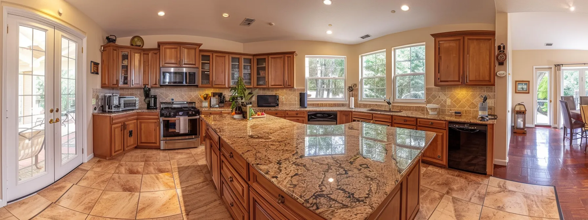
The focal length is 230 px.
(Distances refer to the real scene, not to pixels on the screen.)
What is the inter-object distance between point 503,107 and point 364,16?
7.92 ft

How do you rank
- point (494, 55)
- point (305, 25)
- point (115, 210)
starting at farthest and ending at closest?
point (305, 25)
point (494, 55)
point (115, 210)

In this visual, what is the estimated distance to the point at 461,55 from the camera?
3359mm

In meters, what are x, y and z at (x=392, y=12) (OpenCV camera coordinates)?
(1.50, -1.48, 3.47)

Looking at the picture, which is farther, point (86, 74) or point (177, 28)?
point (177, 28)

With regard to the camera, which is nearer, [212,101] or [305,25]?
[305,25]

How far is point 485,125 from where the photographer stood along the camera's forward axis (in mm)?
2941

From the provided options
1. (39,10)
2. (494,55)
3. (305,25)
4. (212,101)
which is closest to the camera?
(39,10)

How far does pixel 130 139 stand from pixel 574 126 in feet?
27.5

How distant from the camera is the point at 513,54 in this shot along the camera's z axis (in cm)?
676

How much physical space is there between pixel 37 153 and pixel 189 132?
2.04 m

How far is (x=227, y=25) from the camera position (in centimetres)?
428

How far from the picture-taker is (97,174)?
9.84 ft

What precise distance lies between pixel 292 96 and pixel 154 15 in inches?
120

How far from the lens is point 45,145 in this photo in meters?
2.68

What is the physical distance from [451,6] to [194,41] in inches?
185

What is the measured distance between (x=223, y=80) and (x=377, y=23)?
323cm

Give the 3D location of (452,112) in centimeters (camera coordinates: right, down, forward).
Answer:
(262, 5, 377)

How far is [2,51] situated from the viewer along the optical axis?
2.15 meters

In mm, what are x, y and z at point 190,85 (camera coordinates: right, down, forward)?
(-2105, -505, 4656)

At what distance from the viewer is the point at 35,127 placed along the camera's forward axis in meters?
2.56

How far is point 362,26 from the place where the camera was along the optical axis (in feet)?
13.5

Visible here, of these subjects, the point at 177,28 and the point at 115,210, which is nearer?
the point at 115,210
